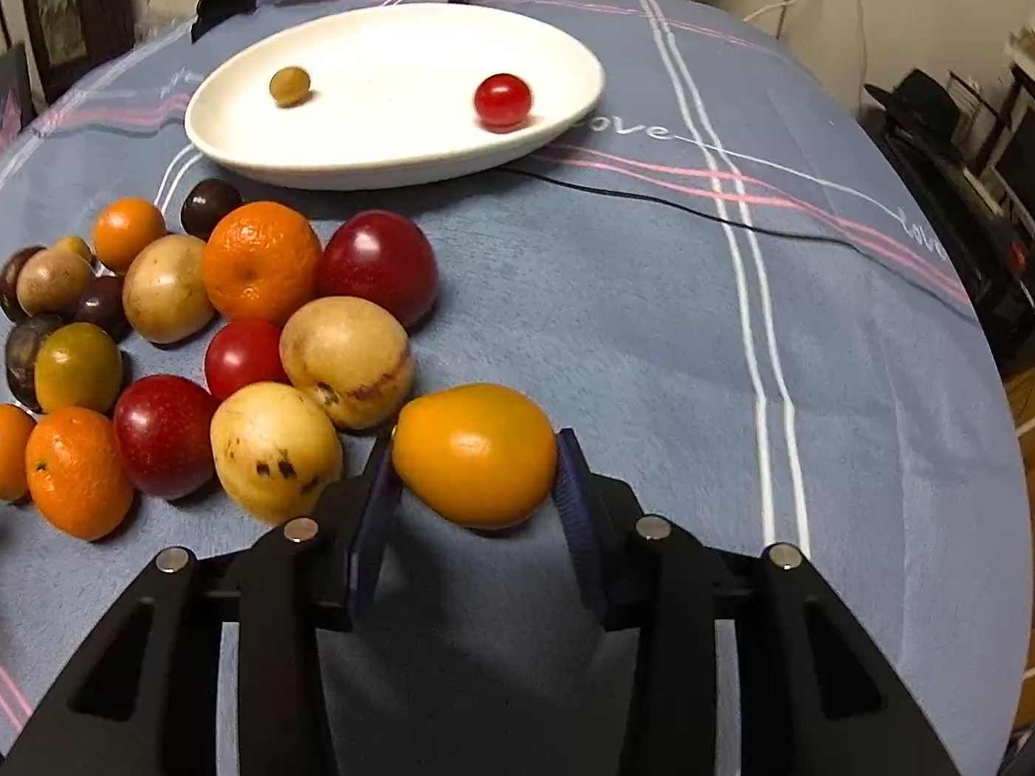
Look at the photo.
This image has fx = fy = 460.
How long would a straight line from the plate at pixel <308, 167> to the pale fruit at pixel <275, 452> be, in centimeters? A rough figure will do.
My estimate is 12 cm.
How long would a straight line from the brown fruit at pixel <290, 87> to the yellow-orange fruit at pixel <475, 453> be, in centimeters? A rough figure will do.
My estimate is 26 cm.
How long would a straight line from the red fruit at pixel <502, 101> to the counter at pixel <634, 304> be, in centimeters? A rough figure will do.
My estimate is 13 cm.
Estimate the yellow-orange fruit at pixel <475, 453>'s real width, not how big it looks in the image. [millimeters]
That'd be about 40 mm.
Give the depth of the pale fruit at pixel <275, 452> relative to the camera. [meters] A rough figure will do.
The pale fruit at pixel <275, 452> sits about 0.10 m away.
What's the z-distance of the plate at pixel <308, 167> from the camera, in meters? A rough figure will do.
Looks like 0.16 m.
